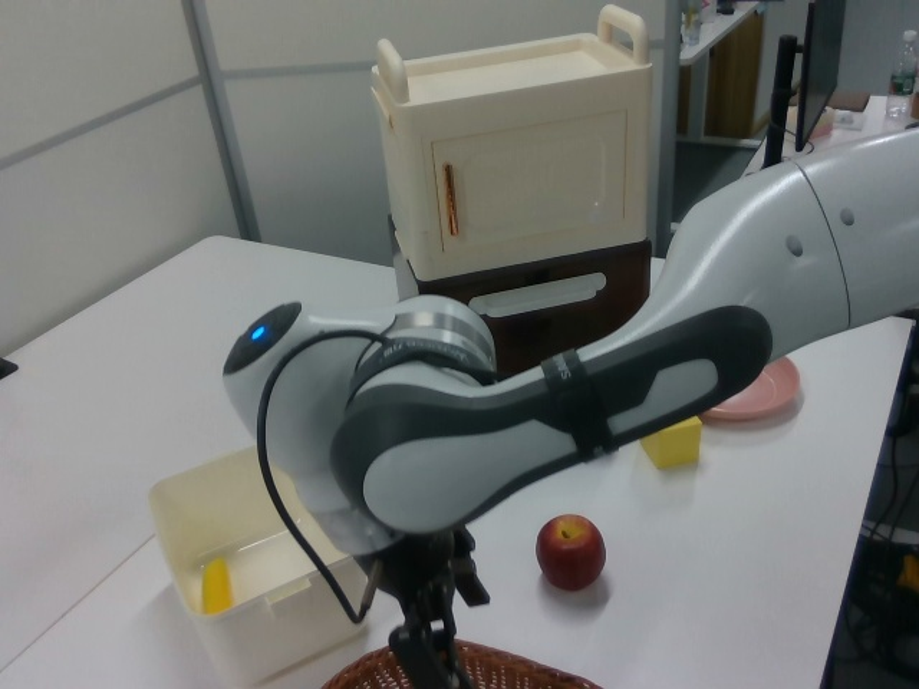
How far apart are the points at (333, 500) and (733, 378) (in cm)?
27.9
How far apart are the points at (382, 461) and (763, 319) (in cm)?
22.3
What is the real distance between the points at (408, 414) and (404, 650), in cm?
25.3
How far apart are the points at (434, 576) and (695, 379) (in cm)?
27.8
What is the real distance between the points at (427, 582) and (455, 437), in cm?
22.1
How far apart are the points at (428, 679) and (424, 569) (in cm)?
8.8
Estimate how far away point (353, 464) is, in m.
0.489
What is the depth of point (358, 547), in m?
0.626
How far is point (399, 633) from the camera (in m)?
0.647
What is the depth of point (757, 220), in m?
0.496
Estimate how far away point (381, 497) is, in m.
0.486
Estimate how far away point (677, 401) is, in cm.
48.6
